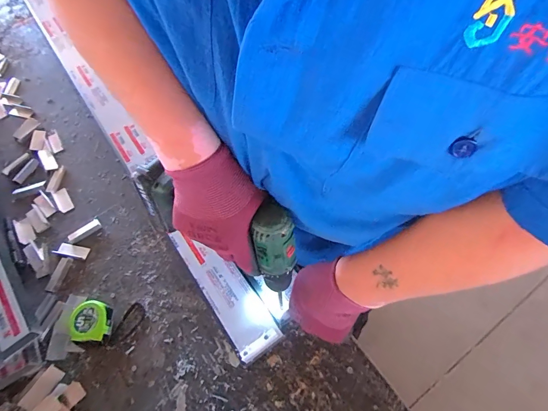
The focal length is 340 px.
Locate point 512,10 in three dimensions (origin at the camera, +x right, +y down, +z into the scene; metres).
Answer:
(0.105, -0.086, 0.149)

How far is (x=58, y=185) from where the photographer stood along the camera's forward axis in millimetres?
758

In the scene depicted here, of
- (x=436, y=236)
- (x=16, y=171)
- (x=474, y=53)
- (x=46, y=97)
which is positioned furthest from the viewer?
(x=46, y=97)

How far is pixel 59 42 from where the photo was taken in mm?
995

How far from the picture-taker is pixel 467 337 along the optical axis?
122.0cm

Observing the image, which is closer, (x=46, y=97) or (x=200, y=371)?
(x=200, y=371)

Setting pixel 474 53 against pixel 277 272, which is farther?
pixel 277 272

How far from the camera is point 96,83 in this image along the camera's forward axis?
890 millimetres

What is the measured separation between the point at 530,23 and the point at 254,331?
1.651ft

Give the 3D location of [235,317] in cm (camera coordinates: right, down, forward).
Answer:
(-6.4, 18.5, 55.6)

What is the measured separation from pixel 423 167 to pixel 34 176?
0.85 metres

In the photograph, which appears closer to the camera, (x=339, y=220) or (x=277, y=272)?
(x=339, y=220)

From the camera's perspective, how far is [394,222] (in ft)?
1.12

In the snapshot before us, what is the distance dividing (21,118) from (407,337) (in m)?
1.47

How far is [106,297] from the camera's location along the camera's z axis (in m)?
0.62

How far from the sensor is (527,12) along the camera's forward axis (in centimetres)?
14.9

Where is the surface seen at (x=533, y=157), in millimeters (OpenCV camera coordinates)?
(160, -30, 209)

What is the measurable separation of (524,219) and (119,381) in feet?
1.96

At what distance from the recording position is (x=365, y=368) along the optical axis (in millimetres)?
534

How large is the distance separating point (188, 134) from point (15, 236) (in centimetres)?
58.1

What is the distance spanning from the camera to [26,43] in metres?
1.06

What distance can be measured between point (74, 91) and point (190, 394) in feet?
2.73

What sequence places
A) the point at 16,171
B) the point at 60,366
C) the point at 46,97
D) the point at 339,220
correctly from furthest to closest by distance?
the point at 46,97
the point at 16,171
the point at 60,366
the point at 339,220
